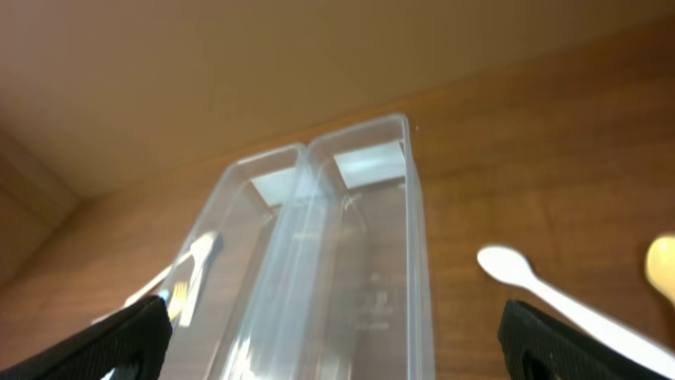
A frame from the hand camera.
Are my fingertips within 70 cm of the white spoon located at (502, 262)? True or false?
True.
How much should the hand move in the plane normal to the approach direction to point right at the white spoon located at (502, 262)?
15.9 cm right and 12.7 cm down.
